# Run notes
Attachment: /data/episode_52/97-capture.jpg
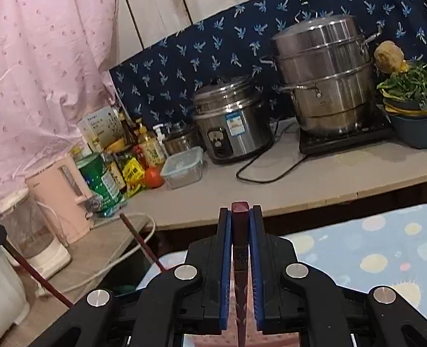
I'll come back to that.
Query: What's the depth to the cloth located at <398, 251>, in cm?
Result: 39.5 centimeters
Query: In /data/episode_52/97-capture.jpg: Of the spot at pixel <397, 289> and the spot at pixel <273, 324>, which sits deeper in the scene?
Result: the spot at pixel <397, 289>
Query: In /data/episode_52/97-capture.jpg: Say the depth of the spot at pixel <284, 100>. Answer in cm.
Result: 110.2 centimeters
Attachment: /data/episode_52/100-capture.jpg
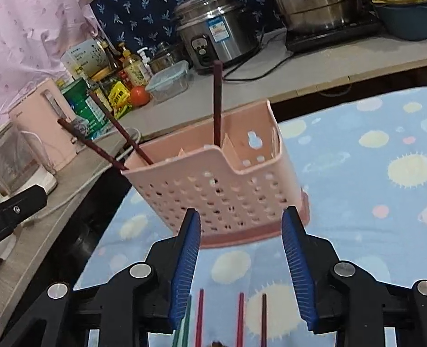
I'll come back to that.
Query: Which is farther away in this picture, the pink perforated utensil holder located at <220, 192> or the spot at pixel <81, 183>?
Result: the spot at pixel <81, 183>
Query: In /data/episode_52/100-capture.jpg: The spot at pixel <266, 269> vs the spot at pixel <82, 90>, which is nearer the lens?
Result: the spot at pixel <266, 269>
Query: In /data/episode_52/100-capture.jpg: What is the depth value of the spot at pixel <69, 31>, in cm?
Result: 102.1 centimeters
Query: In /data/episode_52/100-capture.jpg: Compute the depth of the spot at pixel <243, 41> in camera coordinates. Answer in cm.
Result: 83.6 centimeters
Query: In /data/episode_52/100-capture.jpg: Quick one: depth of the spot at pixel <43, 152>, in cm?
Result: 71.5 centimeters
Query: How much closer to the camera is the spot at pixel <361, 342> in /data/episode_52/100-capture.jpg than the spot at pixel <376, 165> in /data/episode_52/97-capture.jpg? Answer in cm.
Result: 55.8 centimeters
